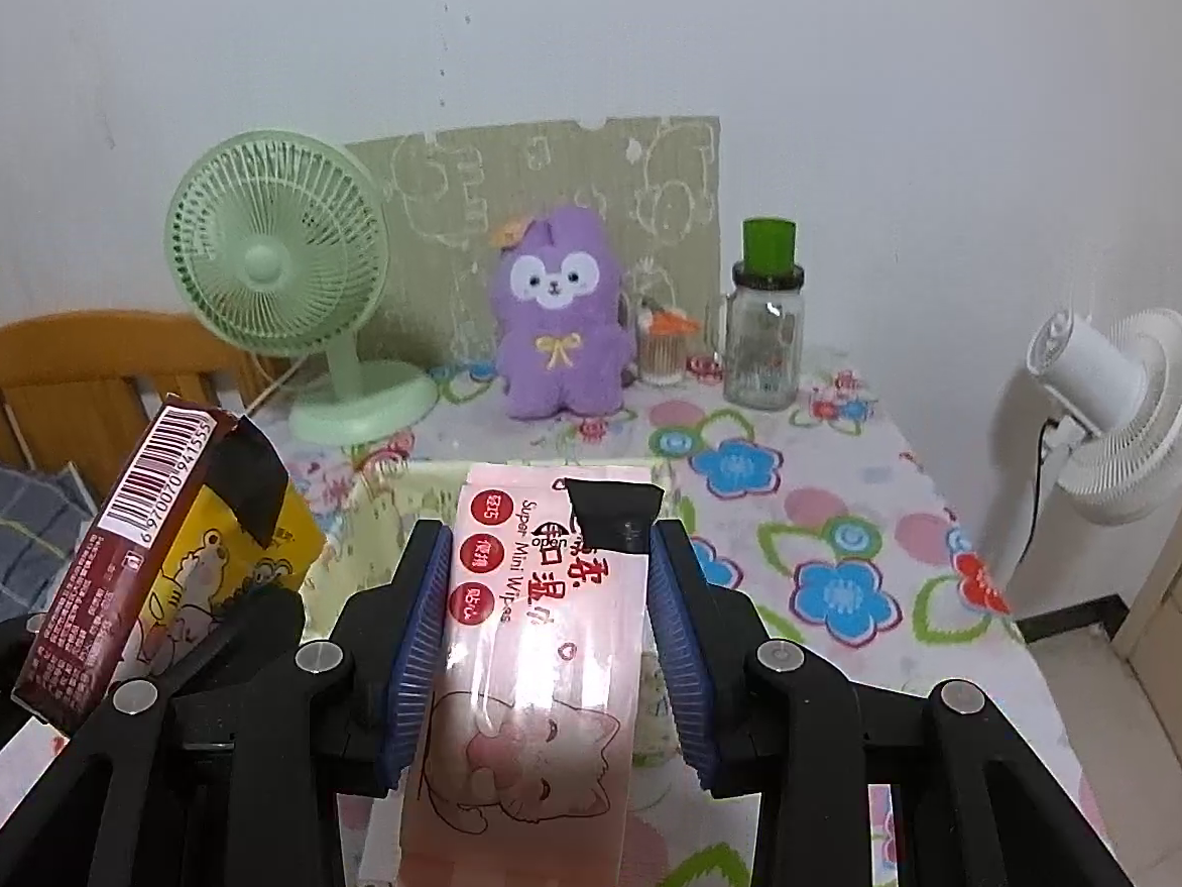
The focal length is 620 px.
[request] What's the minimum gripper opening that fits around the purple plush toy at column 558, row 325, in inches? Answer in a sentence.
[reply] The purple plush toy at column 558, row 325 is approximately 5.0 inches in width.
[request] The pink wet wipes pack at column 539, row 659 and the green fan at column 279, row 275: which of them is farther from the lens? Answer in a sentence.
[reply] Between the pink wet wipes pack at column 539, row 659 and the green fan at column 279, row 275, the object deeper in the scene is the green fan.
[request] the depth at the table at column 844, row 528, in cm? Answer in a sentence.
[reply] Relative to the camera, the table at column 844, row 528 sits at a depth of 43.4 centimeters.
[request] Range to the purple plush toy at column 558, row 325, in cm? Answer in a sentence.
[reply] The purple plush toy at column 558, row 325 sits 60.9 centimeters from the camera.
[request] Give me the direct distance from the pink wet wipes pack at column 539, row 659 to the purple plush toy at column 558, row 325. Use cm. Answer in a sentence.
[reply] From the pink wet wipes pack at column 539, row 659 to the purple plush toy at column 558, row 325 it is 51.6 centimeters.
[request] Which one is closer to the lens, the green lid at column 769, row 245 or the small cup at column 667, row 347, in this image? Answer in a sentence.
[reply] In the comparison between the green lid at column 769, row 245 and the small cup at column 667, row 347, the closer to the camera is the green lid.
